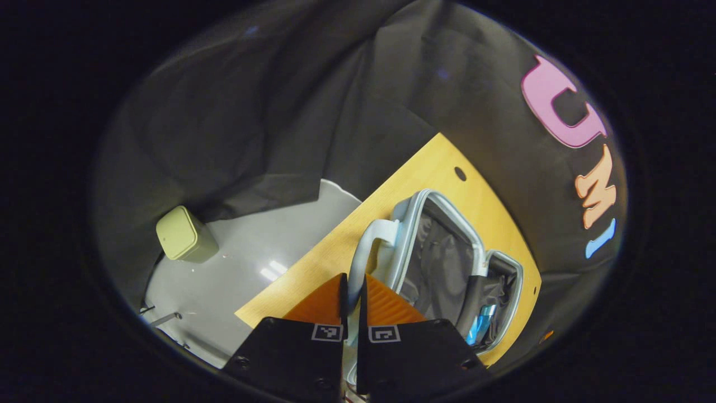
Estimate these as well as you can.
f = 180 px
The range from the camera to the suitcase seen at column 447, row 263 is 27.5 cm.
From the viewpoint of this photo, the pale handle seen at column 366, row 246 is 14.8 cm away.
The direct distance between the suitcase seen at column 447, row 263 and the pale handle seen at column 366, row 246 works out to 21.3 cm.
The range from the camera to the spot at column 205, row 187 is 50.4 cm.
